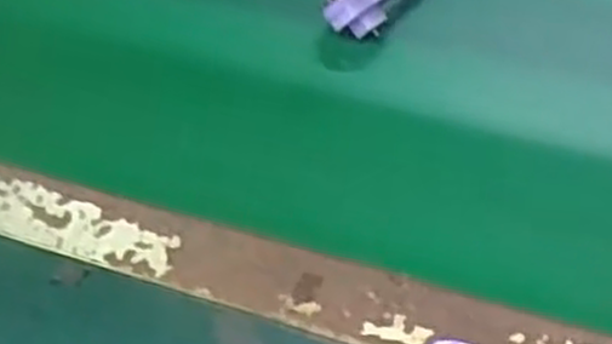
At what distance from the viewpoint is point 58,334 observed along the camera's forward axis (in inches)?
18.08

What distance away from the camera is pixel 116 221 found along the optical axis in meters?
0.503

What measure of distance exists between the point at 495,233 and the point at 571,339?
0.391 feet

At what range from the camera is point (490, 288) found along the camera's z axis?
520 millimetres

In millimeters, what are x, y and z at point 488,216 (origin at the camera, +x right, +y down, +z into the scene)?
(103, 25, 529)

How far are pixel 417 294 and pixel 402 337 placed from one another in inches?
0.89

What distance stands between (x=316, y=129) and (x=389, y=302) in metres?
0.151

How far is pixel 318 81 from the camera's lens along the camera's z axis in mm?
573

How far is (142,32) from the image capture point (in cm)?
61.9

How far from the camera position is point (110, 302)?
1.535 ft

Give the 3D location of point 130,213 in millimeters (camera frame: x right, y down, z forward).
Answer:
(-89, 21, 505)

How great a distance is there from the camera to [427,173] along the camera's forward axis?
1.781ft

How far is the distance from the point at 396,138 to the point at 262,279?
5.29 inches

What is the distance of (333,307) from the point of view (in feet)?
1.470

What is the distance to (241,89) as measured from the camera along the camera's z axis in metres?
0.581

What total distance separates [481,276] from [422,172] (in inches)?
2.71

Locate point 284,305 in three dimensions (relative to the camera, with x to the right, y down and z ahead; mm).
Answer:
(-10, 63, 452)
